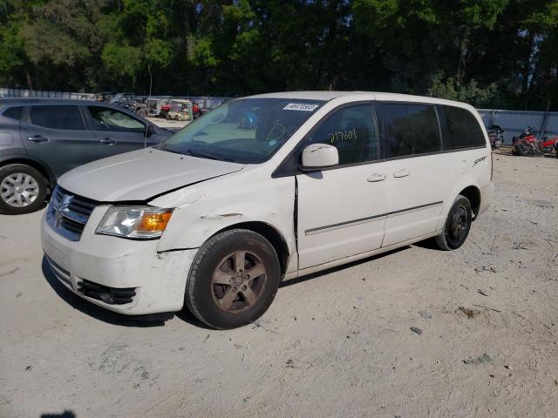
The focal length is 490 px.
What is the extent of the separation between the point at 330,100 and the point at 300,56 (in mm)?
39796

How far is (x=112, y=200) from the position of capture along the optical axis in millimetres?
3268

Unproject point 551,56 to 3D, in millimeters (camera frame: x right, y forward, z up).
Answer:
(15770, 28156, 8857)

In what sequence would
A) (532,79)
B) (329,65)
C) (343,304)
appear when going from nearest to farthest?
(343,304)
(532,79)
(329,65)

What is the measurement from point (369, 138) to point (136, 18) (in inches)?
2284

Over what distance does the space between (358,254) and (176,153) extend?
1867 mm

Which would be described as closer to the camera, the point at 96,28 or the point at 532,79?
the point at 532,79

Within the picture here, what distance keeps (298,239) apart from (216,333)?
95 centimetres

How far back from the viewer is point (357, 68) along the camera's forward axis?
43594mm

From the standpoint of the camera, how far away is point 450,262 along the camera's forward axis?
5.35 meters

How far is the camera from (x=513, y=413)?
112 inches

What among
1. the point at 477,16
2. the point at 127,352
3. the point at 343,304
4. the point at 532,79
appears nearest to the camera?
the point at 127,352

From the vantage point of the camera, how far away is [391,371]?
3.22m

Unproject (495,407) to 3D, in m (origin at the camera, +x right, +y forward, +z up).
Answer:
(1.29, 2.89, -1.18)

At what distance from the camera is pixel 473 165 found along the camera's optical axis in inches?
219

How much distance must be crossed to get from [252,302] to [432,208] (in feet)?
7.72

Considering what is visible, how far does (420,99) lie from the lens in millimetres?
5047

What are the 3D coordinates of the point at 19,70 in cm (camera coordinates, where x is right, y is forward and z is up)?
(-3646, 6838, 1955)

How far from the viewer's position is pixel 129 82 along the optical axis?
58.8 meters

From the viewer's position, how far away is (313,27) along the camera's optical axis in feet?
134

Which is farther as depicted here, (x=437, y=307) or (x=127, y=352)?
(x=437, y=307)

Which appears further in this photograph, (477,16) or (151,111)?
(151,111)

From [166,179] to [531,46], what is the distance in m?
37.9
